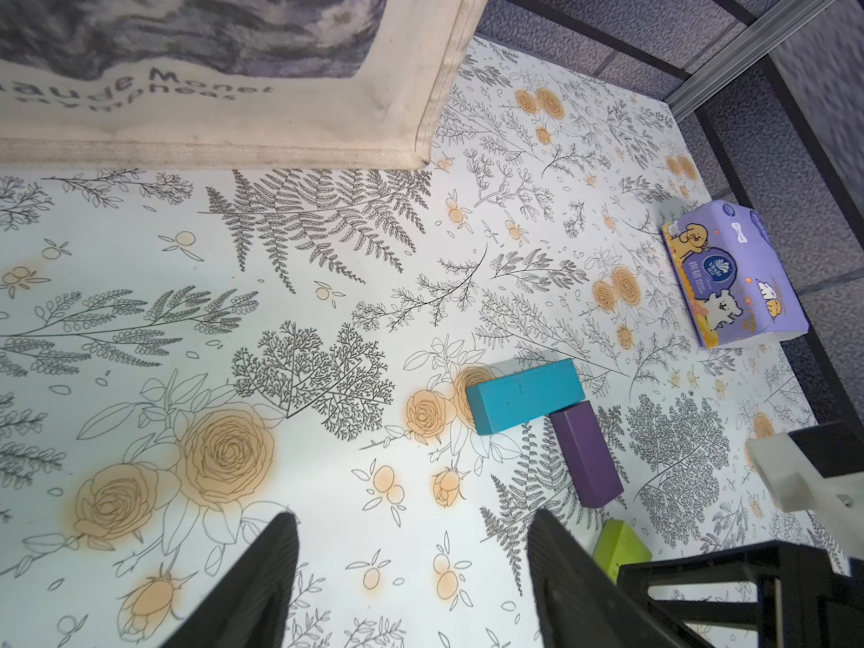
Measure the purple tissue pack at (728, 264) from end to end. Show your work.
Physical span: about 13.7 cm
Opposite edges: (706, 204), (758, 344)
Apparent span = sqrt((758 - 706)^2 + (344 - 204)^2) = 149 px
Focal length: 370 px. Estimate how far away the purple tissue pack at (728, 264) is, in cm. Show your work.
Depth = focal length * physical span / apparent span = 370 * 13.7 / 149 = 34.0 cm
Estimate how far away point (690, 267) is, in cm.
38.4
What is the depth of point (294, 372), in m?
0.190
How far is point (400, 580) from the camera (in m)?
0.182
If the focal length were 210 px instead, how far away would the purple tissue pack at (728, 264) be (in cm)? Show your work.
Depth = focal length * physical span / apparent span = 210 * 13.7 / 149 = 19.3 cm
